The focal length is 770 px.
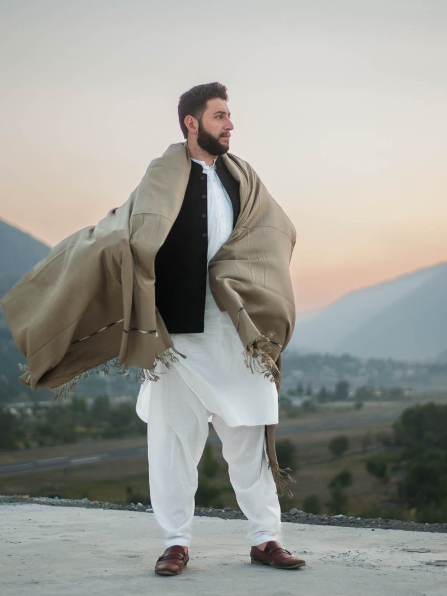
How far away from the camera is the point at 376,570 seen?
131 inches

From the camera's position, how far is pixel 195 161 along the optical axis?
3.66m

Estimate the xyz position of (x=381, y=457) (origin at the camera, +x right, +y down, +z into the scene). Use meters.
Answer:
(9.86, 9.93, 47.97)

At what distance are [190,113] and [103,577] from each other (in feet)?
6.87

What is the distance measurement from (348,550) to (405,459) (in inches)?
1830

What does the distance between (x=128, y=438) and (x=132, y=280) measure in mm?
57574

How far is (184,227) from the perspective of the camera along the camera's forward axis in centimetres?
348

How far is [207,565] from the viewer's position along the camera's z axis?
348 cm

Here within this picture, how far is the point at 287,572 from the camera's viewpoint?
3.27m

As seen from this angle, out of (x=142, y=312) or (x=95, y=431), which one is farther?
(x=95, y=431)

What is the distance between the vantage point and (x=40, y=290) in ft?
11.8

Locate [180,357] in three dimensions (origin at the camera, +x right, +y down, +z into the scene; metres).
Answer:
(-0.19, 0.26, 3.42)

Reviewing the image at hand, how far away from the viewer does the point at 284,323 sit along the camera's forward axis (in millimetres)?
3549

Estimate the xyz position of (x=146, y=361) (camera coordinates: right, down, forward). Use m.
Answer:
(-0.33, 0.27, 3.30)

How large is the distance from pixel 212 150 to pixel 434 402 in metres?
72.6

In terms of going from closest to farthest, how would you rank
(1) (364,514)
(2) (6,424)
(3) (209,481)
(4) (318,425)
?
(1) (364,514) < (3) (209,481) < (2) (6,424) < (4) (318,425)

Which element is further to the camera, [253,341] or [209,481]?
[209,481]

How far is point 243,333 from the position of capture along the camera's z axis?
3295 mm

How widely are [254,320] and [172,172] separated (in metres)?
0.77

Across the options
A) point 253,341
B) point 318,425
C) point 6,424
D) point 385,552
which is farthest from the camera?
point 318,425

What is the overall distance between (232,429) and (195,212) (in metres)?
0.99

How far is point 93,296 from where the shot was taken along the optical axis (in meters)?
3.42

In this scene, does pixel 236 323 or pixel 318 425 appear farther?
pixel 318 425
